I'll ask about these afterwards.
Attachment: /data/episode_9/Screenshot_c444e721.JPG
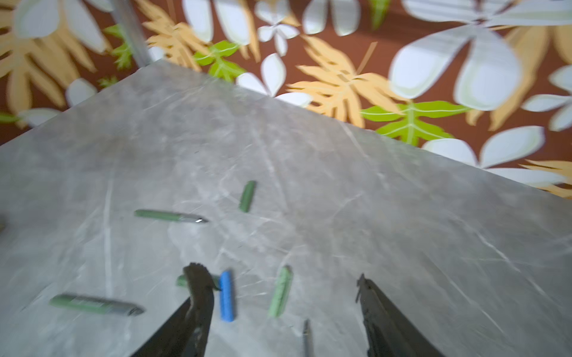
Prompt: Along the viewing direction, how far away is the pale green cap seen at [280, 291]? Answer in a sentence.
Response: The distance from the camera to the pale green cap seen at [280, 291] is 281 millimeters.

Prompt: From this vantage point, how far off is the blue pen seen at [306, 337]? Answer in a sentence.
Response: The estimated depth of the blue pen seen at [306, 337] from the camera is 253 millimeters.

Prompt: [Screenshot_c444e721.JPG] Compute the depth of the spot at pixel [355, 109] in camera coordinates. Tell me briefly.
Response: The spot at pixel [355, 109] sits 465 millimeters from the camera.

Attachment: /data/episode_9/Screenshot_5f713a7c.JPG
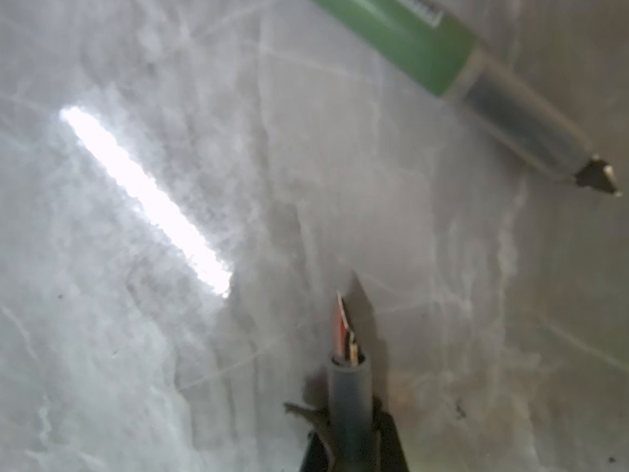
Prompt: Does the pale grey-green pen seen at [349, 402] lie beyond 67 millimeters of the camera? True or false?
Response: true

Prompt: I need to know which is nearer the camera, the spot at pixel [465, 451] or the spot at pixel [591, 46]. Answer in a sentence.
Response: Comparing how far the spot at pixel [465, 451] and the spot at pixel [591, 46] are from the camera, the nearer is the spot at pixel [591, 46].

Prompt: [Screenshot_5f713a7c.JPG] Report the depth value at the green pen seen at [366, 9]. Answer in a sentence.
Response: The green pen seen at [366, 9] lies at roughly 65 millimeters from the camera.

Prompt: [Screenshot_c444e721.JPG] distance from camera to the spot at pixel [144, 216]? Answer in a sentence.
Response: The camera sees the spot at pixel [144, 216] at a depth of 339 millimeters.

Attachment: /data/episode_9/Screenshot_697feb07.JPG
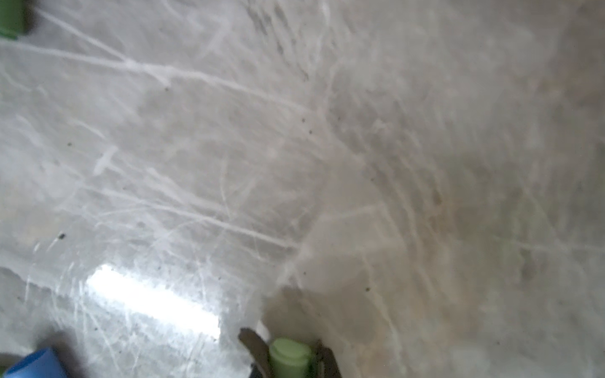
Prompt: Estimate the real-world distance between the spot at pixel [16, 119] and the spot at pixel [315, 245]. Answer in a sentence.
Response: The Euclidean distance from the spot at pixel [16, 119] to the spot at pixel [315, 245] measures 97 millimeters.

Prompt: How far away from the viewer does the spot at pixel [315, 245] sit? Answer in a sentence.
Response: Looking through the camera, the spot at pixel [315, 245] is about 90 millimeters away.

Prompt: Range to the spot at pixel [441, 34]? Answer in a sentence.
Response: The estimated depth of the spot at pixel [441, 34] from the camera is 83 millimeters.

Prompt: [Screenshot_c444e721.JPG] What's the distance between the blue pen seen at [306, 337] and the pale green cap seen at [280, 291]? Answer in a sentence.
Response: As the crow flies, the blue pen seen at [306, 337] to the pale green cap seen at [280, 291] is 58 millimeters.

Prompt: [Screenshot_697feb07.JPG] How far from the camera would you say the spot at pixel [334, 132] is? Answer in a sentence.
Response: The distance from the camera to the spot at pixel [334, 132] is 85 millimeters.

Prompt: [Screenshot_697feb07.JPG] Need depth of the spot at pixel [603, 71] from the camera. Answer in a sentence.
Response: From the look of it, the spot at pixel [603, 71] is 86 millimeters from the camera.

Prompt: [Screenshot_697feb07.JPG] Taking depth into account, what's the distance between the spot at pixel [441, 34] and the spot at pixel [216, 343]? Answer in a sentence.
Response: A straight line from the spot at pixel [441, 34] to the spot at pixel [216, 343] would be 112 millimeters long.

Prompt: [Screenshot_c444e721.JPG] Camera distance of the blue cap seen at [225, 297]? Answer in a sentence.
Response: The distance between the lens and the blue cap seen at [225, 297] is 267 millimeters.

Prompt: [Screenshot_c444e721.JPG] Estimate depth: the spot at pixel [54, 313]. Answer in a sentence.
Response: The z-distance from the camera to the spot at pixel [54, 313] is 263 millimeters.

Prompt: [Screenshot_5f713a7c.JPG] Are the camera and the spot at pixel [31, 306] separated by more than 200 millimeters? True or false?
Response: false

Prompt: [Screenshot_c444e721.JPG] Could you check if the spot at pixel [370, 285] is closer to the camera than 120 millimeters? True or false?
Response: true

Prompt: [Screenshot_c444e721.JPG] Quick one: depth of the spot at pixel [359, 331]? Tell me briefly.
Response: The spot at pixel [359, 331] sits 257 millimeters from the camera.

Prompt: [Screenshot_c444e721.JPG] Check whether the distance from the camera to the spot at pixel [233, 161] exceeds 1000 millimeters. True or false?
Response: false

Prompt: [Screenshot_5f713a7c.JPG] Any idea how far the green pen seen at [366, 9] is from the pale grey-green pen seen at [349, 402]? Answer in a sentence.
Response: The green pen seen at [366, 9] and the pale grey-green pen seen at [349, 402] are 77 millimeters apart.

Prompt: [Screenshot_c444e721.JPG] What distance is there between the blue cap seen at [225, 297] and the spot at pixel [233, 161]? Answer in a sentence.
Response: The estimated distance from the spot at pixel [233, 161] to the blue cap seen at [225, 297] is 232 millimeters.

